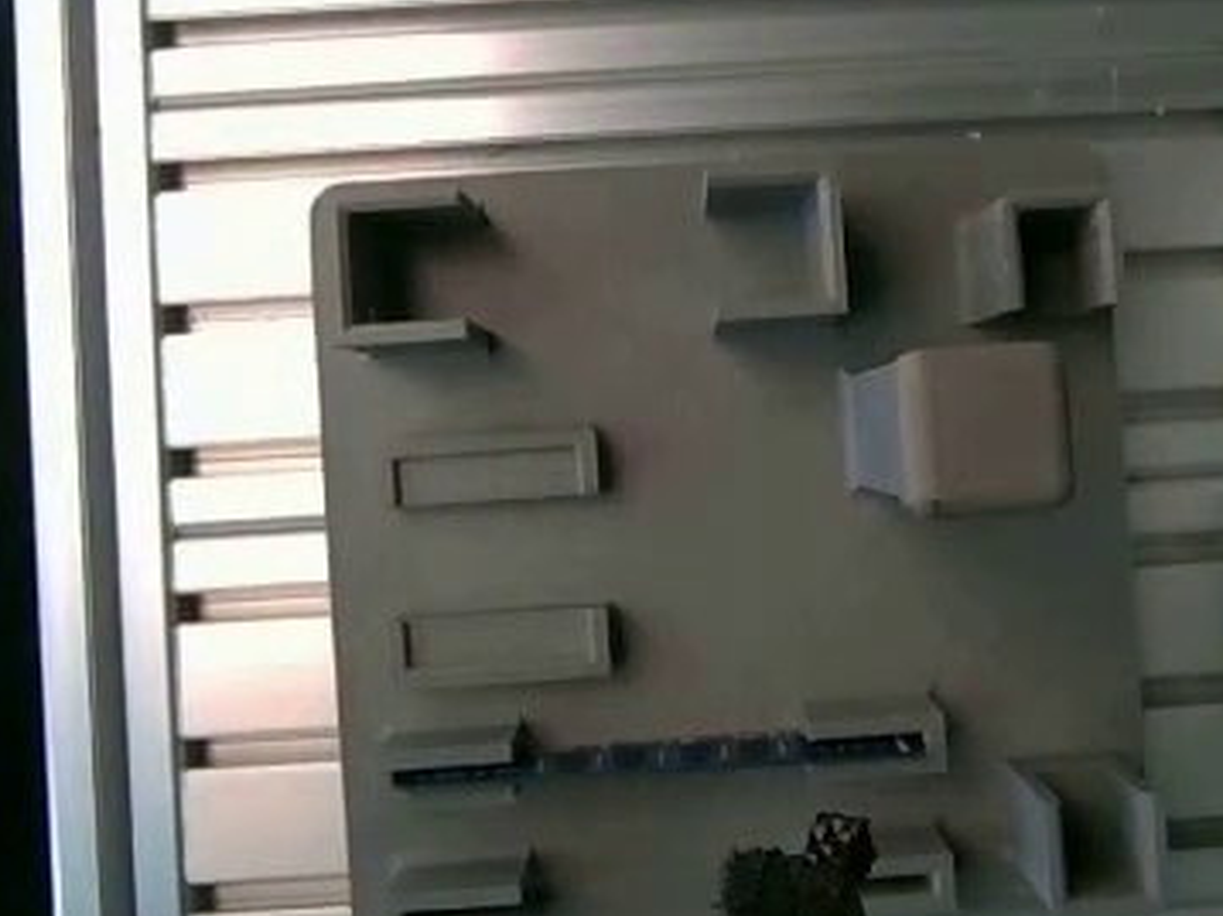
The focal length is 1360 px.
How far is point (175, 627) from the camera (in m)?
0.373
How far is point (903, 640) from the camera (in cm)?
36.8
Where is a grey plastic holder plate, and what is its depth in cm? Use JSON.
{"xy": [643, 620], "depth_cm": 36.5}
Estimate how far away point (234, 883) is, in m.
0.371
